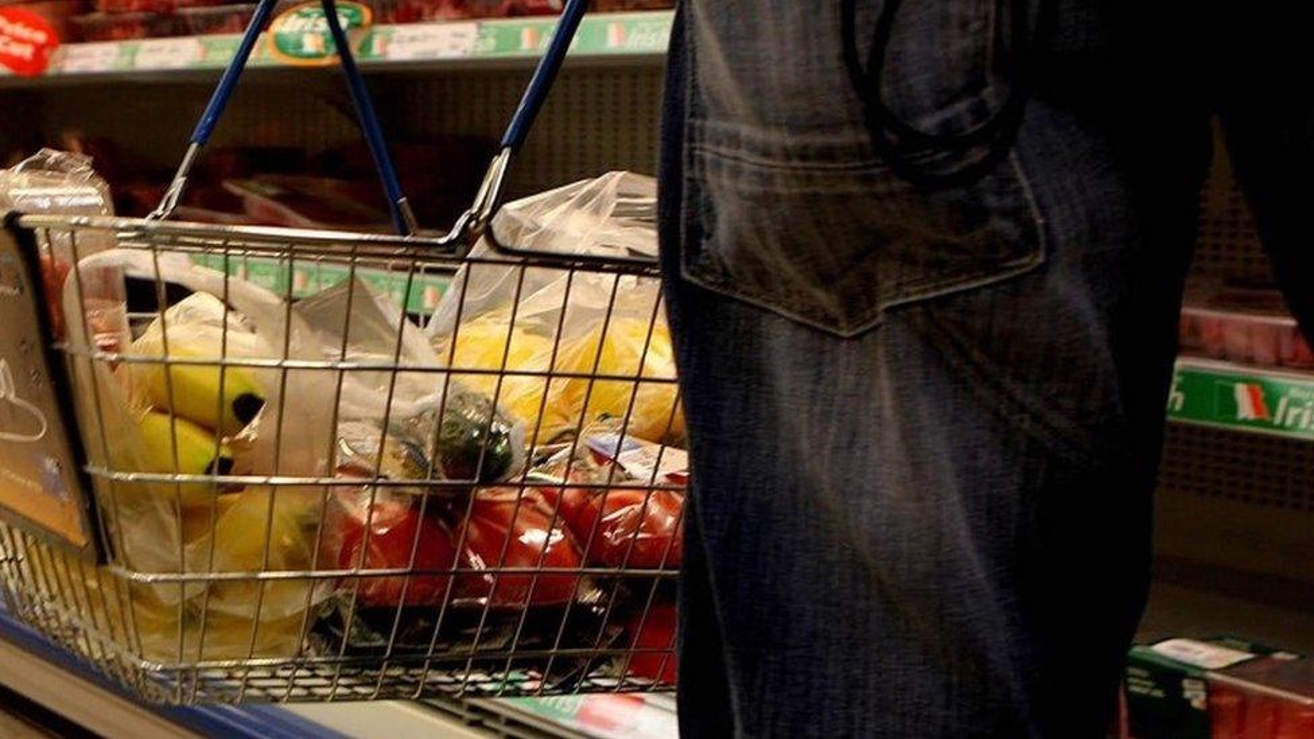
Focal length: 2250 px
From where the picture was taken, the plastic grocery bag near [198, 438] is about 114.8 centimetres away.
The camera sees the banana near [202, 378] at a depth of 115.0 centimetres.
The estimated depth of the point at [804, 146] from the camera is 91.7 centimetres.
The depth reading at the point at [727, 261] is 95.5 centimetres.
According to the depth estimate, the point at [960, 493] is 91.0 centimetres from the camera.
